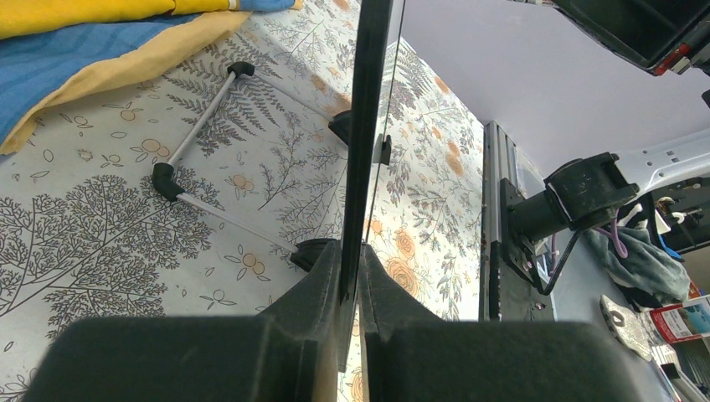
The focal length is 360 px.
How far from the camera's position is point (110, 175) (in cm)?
20.3

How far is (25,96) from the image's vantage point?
166mm

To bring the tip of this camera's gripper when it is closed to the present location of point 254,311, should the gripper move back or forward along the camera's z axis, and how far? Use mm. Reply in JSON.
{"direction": "forward", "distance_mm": 70}

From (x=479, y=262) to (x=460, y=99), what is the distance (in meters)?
0.45

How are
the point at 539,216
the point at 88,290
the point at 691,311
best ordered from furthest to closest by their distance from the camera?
the point at 691,311 → the point at 539,216 → the point at 88,290

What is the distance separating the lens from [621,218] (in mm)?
785

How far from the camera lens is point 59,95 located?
0.574 ft

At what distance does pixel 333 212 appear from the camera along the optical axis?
1.018 ft

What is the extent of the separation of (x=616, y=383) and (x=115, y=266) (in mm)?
211

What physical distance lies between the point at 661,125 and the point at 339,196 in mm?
731

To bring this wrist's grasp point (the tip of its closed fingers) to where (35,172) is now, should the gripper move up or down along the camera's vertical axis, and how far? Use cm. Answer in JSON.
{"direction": "up", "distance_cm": 3.5}

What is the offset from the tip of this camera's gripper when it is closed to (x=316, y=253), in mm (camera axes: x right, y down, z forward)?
(-27, 17, 112)

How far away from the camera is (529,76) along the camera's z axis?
27.66 inches

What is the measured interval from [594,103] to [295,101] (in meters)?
0.64

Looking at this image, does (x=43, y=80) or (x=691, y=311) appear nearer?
(x=43, y=80)

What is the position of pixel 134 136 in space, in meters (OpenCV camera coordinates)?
(-0.139, -0.042, 0.224)

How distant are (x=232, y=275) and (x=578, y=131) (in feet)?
2.55

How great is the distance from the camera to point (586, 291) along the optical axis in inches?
24.74

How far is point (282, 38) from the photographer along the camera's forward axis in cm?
39.3

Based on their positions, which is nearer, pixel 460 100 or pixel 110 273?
pixel 110 273

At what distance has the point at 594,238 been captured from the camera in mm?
777

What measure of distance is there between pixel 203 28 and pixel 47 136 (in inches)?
5.64

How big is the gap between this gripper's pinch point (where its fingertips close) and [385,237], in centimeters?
19.2

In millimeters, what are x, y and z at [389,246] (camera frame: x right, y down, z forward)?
(31, 39, 336)

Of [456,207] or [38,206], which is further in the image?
[456,207]

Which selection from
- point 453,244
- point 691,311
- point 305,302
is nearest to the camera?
point 305,302

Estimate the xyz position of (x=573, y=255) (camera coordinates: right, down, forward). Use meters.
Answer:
(0.418, 0.097, 0.687)
